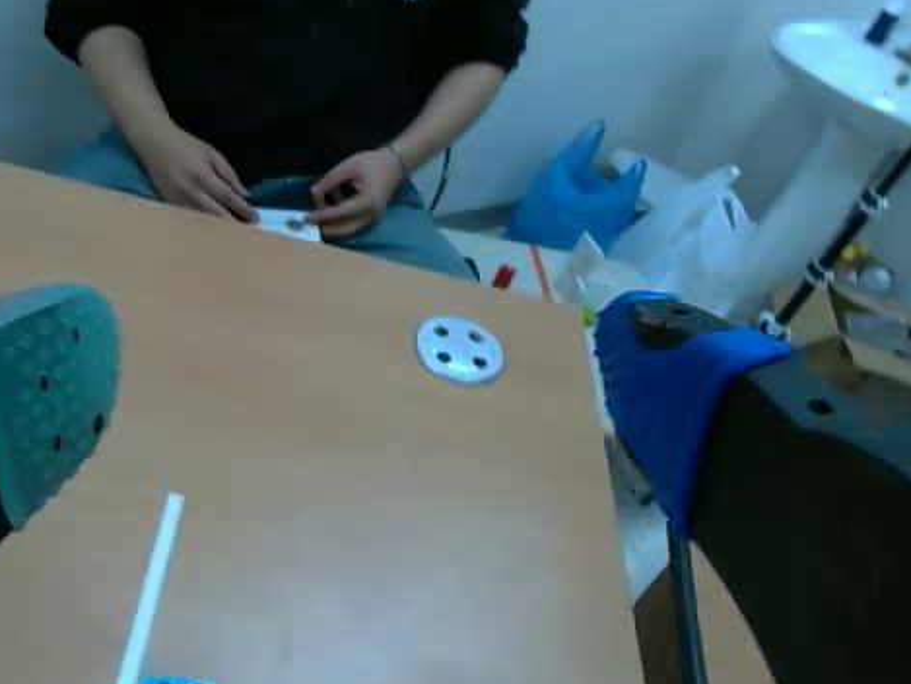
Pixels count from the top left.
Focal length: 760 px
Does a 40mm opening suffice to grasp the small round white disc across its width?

No.

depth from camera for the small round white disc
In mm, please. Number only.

608

